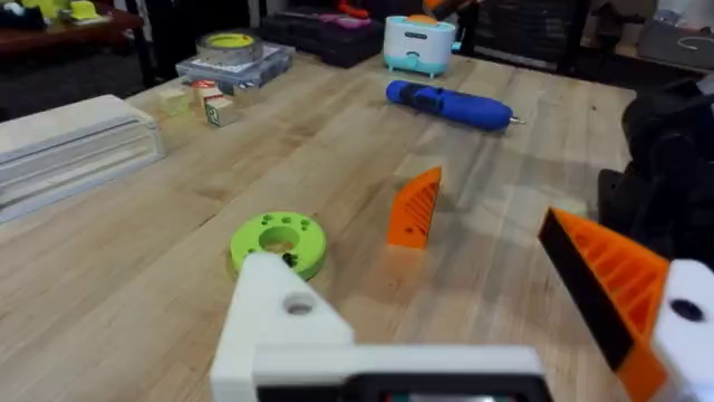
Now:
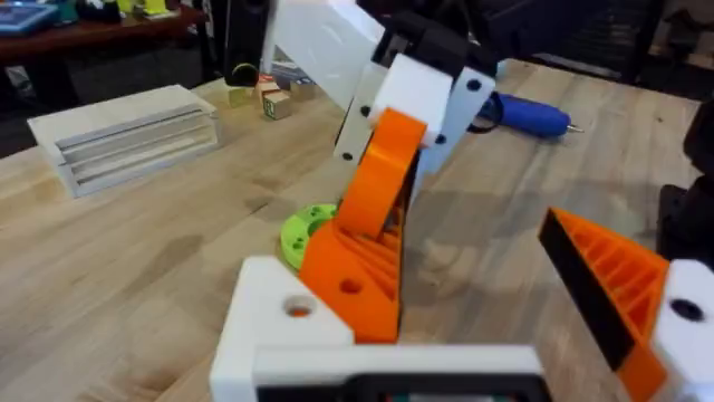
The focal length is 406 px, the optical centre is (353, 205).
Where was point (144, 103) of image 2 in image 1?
[73, 116]
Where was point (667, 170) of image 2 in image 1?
[603, 155]
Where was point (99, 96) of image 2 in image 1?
[29, 108]
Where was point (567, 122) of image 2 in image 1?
[509, 114]
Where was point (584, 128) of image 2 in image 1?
[525, 120]
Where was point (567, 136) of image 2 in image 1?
[510, 128]
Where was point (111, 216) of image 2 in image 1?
[41, 241]
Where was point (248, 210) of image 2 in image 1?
[194, 224]
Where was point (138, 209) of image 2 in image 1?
[73, 231]
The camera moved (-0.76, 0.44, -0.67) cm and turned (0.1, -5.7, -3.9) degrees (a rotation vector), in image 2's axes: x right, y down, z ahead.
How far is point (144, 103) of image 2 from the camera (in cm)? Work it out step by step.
Match in image 1: (73, 116)
Lens distortion: small
With the camera's turn undone = (73, 116) rotated by (-0.1, 5.7, 3.9) degrees = (135, 106)
Disparity in x = 135 - 144 = -9 px, too small to triangulate
Estimated depth: about 51.9 cm
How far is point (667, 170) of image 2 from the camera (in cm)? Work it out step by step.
Match in image 1: (603, 155)
Lens distortion: small
With the camera's turn undone = (603, 155) rotated by (-0.1, 5.7, 3.9) degrees = (666, 172)
Disparity in y = 172 - 170 = 2 px, too small to triangulate
Estimated depth: about 56.5 cm
